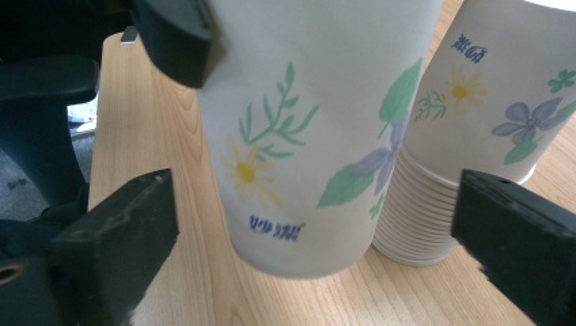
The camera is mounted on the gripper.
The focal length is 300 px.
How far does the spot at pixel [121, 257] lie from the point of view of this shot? 64mm
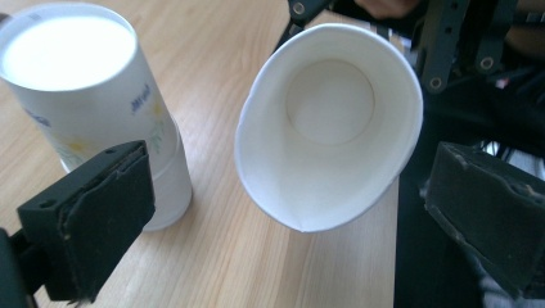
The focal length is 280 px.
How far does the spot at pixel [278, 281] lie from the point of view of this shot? 250mm
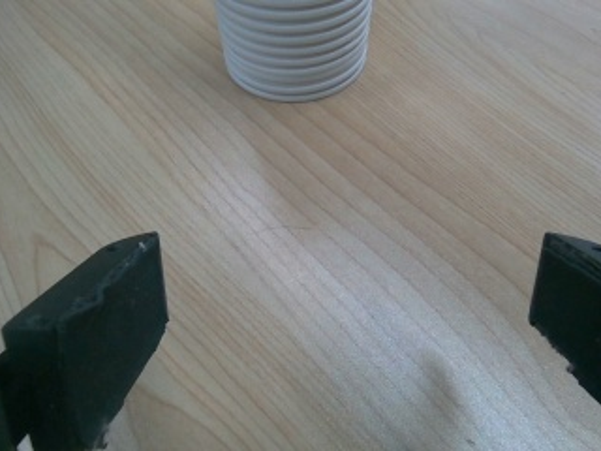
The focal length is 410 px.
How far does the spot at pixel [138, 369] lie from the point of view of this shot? 82mm
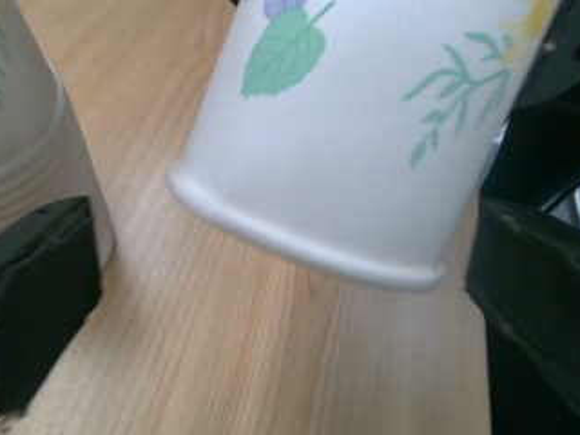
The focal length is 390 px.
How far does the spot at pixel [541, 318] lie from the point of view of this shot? 72mm
